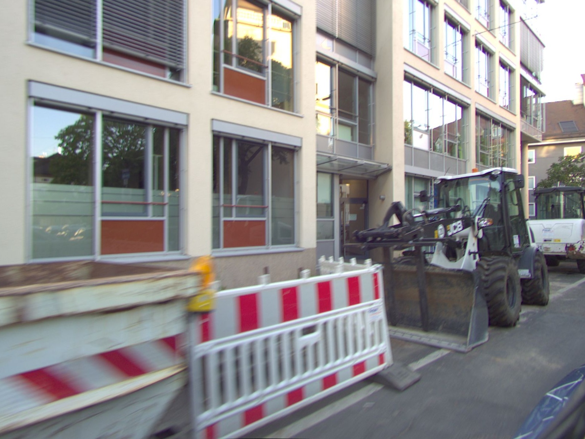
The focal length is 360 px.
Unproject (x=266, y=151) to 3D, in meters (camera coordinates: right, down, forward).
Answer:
(-0.62, -1.53, 8.43)

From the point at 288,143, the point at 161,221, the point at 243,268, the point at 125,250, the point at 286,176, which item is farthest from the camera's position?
the point at 286,176

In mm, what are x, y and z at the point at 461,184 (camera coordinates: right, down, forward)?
(3628, -728, 8081)

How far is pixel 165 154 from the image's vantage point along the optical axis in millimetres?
6698

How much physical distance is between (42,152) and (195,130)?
20.3ft

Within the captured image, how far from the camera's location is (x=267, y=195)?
10266mm

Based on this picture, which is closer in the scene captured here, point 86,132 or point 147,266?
point 147,266

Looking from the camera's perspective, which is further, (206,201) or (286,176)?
(286,176)

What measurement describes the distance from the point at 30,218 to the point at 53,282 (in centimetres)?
99

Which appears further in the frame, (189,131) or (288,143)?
(288,143)

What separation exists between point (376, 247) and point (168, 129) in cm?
446

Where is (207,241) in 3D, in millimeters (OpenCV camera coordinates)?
(-1700, 419, 7151)

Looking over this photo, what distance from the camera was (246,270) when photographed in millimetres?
7807

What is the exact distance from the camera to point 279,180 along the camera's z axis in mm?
9855

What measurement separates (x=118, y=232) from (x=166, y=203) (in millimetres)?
1020

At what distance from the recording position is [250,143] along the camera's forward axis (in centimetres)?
811

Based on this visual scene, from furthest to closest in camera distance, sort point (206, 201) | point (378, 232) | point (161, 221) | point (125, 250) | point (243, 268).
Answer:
point (243, 268), point (206, 201), point (161, 221), point (125, 250), point (378, 232)

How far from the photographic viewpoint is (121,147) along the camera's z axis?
1003 cm

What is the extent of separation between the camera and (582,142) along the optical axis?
41.2 metres

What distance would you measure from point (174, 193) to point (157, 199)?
380 mm

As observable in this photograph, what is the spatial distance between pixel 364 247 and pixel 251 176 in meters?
6.35

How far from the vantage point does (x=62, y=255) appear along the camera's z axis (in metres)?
5.53

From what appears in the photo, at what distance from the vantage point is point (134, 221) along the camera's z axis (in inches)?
249
